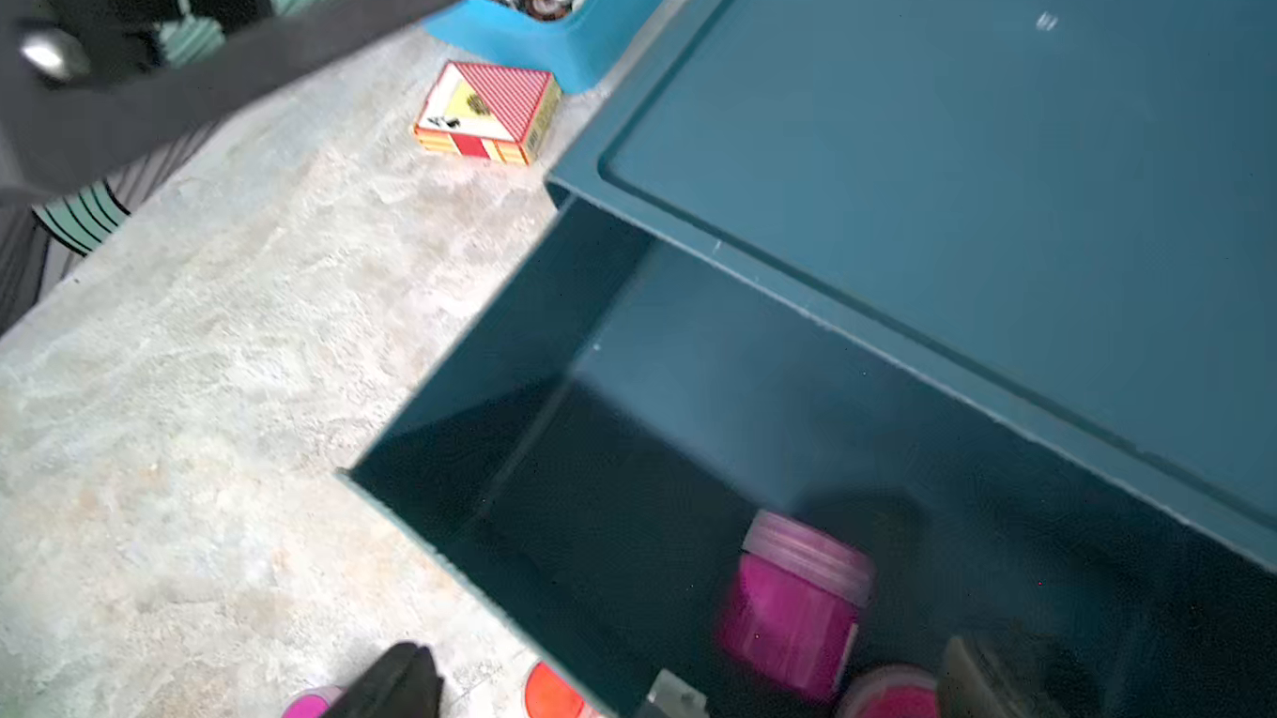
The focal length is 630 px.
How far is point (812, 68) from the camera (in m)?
0.172
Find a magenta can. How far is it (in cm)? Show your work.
Pixel: (804, 579)
Edge pixels: (733, 585), (856, 628)
Apparent size = sqrt((856 - 733)^2 + (628 - 585)^2) = 130 px
Actual size ≈ 3.4 cm
Distance = focal length * actual size / apparent size = 630 * 3.4 / 130 = 16.5 cm
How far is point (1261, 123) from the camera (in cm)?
14.5
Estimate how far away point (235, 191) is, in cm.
50.3
